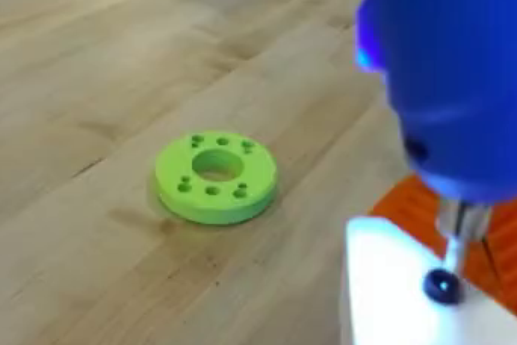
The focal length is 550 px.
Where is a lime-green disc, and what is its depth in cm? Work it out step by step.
Position in the image: (215, 171)
Edges: (154, 178), (275, 178)
Span in pixels = 275 - 154 = 121 px
True span ≈ 8.4 cm
Depth = focal length · true span / span in pixels = 550 · 8.4 / 121 = 38.2 cm
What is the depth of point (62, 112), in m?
0.456
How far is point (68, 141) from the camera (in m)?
0.428
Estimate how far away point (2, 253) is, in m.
0.337
